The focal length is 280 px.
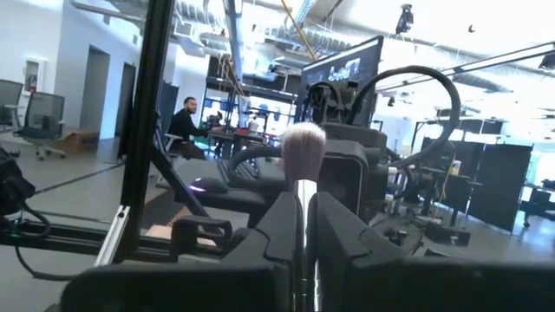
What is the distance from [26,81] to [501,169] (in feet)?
23.87

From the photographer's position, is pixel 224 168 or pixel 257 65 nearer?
pixel 224 168

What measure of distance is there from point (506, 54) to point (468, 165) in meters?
1.69

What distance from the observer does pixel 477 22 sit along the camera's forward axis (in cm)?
379.9

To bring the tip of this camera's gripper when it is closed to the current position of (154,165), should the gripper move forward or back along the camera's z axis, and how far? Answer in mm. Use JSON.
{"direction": "forward", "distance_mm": 425}

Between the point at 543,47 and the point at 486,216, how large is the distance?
2.54 meters

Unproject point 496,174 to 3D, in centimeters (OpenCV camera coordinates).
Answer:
(349.5, 26.7, 440.8)

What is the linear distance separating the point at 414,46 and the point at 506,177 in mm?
2501

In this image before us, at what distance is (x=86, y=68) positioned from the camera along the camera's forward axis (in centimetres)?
461.5

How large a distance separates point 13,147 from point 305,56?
4.42m

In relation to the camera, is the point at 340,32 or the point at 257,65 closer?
the point at 340,32

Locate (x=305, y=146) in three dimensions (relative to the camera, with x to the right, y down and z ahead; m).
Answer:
(0.011, -0.004, 0.103)

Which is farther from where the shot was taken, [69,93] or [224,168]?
[69,93]

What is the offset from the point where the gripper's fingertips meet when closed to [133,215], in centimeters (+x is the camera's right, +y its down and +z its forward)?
(-27.8, 9.1, 42.4)

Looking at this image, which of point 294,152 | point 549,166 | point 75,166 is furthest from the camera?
point 549,166

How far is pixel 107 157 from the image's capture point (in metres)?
4.54

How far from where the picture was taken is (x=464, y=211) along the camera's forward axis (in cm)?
426.9

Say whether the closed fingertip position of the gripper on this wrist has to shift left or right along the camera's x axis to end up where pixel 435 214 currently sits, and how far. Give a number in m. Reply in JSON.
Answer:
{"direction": "right", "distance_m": 2.408}

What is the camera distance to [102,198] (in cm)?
297.7

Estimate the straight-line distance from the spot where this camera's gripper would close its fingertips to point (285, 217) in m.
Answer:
0.03

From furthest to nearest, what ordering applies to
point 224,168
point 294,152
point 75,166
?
point 75,166
point 224,168
point 294,152

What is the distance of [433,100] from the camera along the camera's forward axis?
4.71 m

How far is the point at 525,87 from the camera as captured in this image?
453.1cm

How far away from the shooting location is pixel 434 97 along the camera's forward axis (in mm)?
4693

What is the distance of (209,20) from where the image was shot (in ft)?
14.46

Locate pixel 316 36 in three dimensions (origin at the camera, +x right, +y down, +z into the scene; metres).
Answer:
(0.635, -1.871, 4.349)

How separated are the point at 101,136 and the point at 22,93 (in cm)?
123.6
